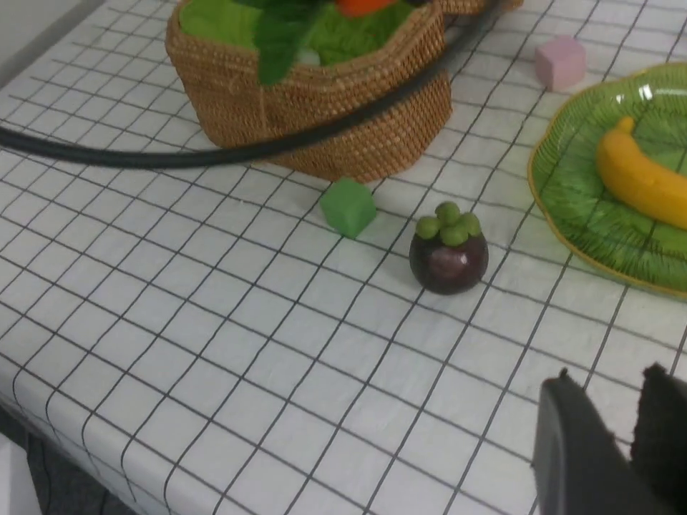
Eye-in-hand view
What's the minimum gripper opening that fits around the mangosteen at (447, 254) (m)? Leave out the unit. 0.06
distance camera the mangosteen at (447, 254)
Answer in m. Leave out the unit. 0.50
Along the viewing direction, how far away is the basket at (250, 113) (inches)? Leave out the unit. 25
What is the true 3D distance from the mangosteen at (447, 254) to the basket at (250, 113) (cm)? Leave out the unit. 26
